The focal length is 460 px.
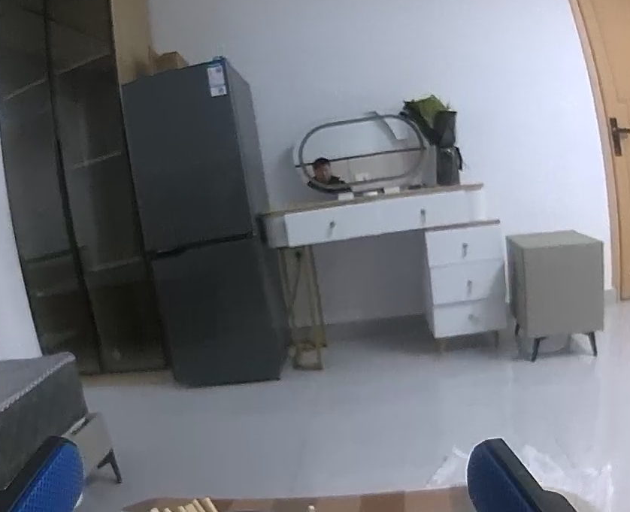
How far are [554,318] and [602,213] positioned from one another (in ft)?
3.212

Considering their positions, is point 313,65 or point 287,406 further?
point 313,65

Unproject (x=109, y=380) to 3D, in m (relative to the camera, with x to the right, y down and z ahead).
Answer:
(-1.067, 0.632, 2.181)

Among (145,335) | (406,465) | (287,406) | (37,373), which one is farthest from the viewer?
(145,335)

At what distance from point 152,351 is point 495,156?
1.985m

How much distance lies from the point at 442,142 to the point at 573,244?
2.676 feet

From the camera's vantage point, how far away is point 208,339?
196.7 cm

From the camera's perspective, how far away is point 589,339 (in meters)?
1.682

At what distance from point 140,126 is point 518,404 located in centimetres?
183.9

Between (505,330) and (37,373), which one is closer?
(37,373)

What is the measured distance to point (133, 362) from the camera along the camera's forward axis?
2135 millimetres

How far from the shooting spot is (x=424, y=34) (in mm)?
2202

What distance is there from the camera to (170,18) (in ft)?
7.530

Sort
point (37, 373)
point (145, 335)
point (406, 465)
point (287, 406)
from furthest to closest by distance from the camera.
point (145, 335), point (287, 406), point (406, 465), point (37, 373)

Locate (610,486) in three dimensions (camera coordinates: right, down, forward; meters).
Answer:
(0.743, 0.533, 0.863)

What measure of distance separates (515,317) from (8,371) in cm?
200.7

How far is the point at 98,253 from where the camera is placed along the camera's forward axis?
6.733 feet

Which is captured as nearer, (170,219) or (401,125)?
(170,219)

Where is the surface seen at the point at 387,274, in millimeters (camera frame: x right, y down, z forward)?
(382, 96, 2426)

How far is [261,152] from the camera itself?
2328mm

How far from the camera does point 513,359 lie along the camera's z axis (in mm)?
1823

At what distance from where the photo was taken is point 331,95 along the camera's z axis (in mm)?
2285

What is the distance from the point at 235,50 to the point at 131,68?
561mm
